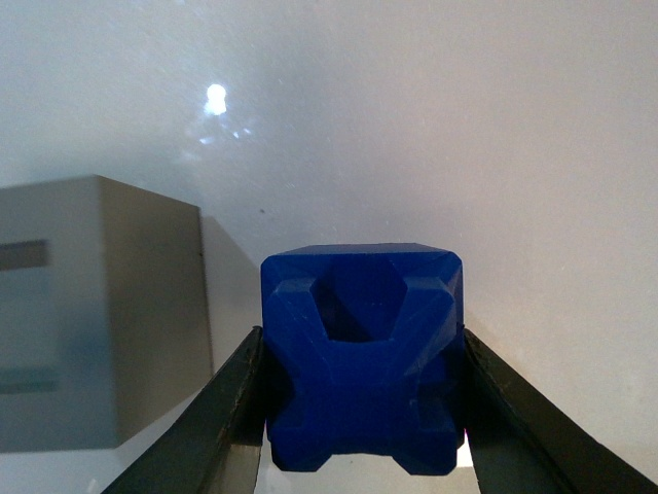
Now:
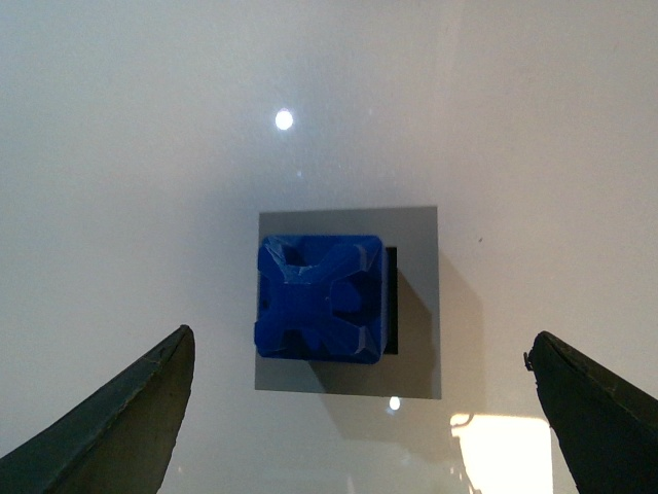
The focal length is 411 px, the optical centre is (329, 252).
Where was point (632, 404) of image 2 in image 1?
on the gripper
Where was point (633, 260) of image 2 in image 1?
[444, 217]
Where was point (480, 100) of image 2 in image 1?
[249, 25]
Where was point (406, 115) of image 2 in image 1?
[160, 54]
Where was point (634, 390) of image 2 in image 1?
on the gripper
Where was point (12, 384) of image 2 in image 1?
out of view
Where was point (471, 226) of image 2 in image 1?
[248, 193]
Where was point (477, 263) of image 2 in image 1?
[258, 240]
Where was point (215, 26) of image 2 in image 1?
out of view
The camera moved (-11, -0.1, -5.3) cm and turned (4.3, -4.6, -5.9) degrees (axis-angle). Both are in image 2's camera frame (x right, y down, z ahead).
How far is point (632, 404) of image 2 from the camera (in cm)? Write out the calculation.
Match in image 1: it moves with the camera, so can't triangulate
Depth by eye ~ 7.4 cm
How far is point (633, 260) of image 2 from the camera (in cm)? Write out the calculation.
Match in image 1: (444, 217)
Lens distortion: small
Corrected for the turn = (444, 217) rotated by (-4.3, 4.6, 5.9) degrees = (482, 261)
Shift in x = 482 - 633 = -151 px
Pixels from centre = 482 - 329 = 153 px
Depth = (focal length * move right - pixels from centre * move ahead) / shift = (411 * (-11) - 153 * (-5.3)) / (-151) = (-4521 - (-810.9)) / (-151) = -3710.1 / (-151) = 24.6 cm
